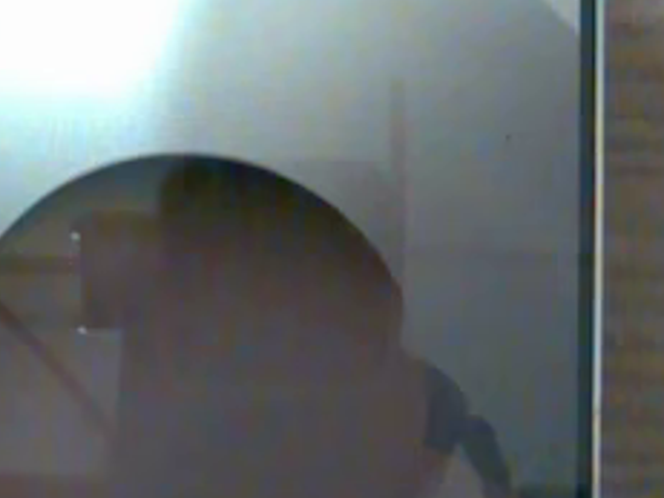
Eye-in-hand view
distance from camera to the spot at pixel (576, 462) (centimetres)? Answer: roughly 9.0 centimetres
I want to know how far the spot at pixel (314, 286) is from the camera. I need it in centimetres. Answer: roughly 8.7 centimetres
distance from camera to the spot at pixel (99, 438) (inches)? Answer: roughly 3.3 inches
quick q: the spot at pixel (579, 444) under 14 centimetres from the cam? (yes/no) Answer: yes
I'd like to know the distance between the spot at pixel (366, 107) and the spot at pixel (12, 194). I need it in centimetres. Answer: roughly 3.3 centimetres
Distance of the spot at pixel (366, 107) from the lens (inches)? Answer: roughly 3.4 inches
